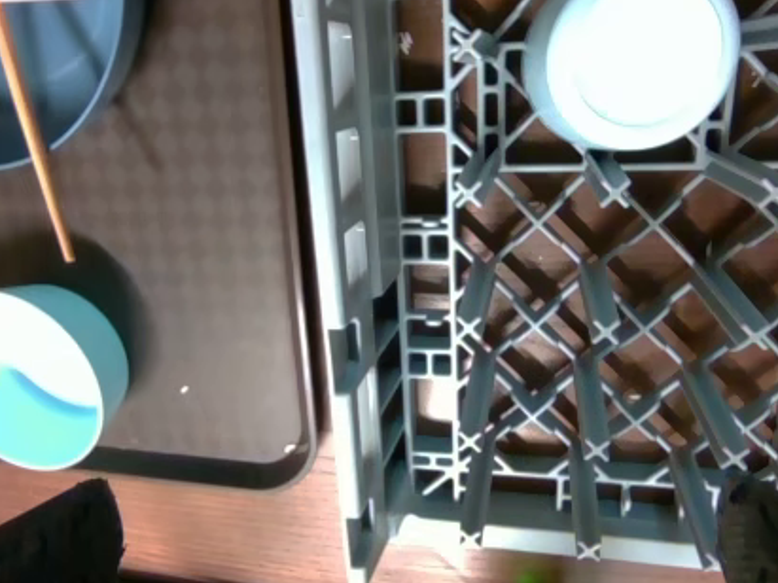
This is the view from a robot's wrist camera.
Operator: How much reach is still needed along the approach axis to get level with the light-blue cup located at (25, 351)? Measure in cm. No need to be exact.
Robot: Estimated 28 centimeters.
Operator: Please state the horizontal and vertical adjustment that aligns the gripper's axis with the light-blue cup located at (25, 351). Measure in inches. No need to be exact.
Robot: Move the gripper 10 inches to the left and 5 inches down.
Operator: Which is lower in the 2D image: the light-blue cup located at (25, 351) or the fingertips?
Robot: The fingertips are lower in the 2D image.
